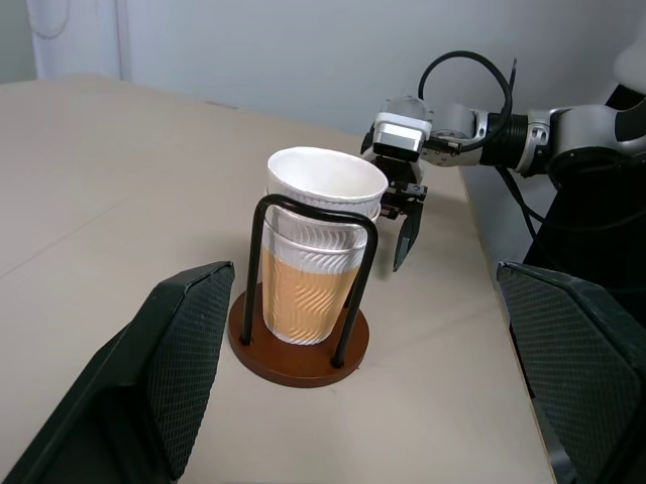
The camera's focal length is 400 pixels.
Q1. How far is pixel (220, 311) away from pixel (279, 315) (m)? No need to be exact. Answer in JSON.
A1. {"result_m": 0.17}

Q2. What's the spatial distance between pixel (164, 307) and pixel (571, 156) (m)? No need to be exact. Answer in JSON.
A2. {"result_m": 0.42}

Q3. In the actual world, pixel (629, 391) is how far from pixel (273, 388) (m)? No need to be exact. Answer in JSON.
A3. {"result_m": 0.22}

